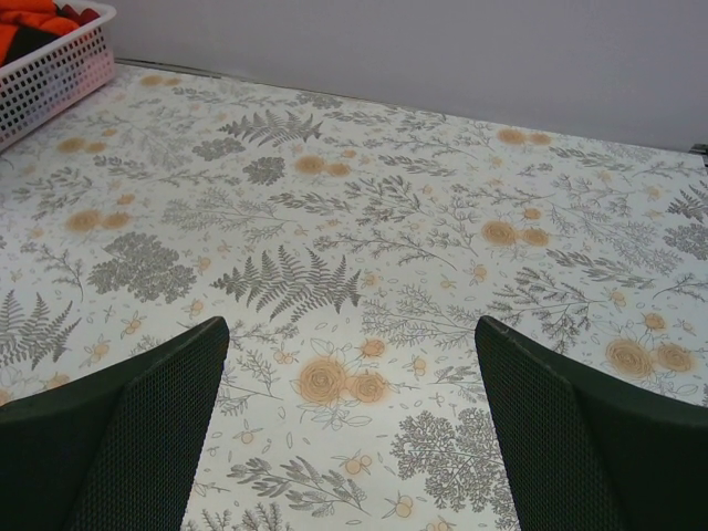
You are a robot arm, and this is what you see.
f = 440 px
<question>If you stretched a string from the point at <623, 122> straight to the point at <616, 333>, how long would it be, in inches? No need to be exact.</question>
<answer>15 in</answer>
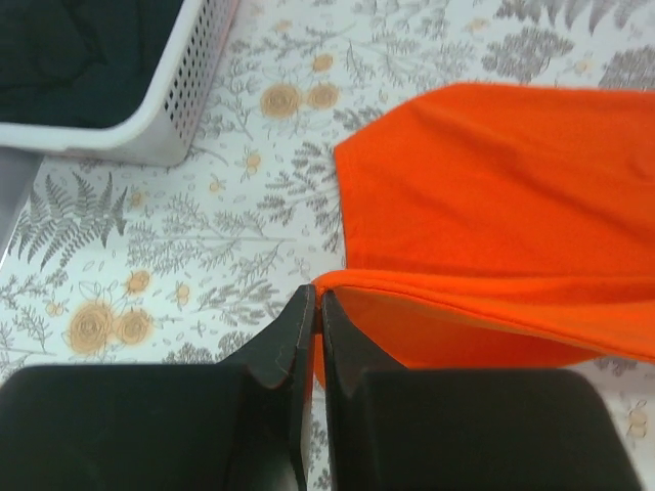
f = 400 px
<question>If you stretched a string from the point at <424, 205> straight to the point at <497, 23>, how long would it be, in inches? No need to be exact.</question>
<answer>8 in</answer>
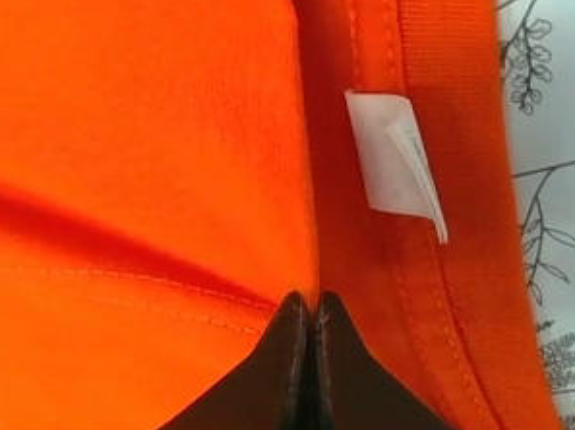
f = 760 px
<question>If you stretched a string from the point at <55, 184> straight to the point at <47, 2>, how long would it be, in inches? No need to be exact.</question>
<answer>2 in</answer>
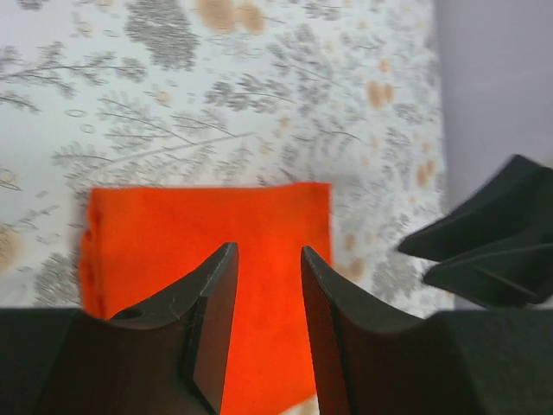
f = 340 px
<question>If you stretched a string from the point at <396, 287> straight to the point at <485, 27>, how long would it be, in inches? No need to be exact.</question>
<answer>19 in</answer>
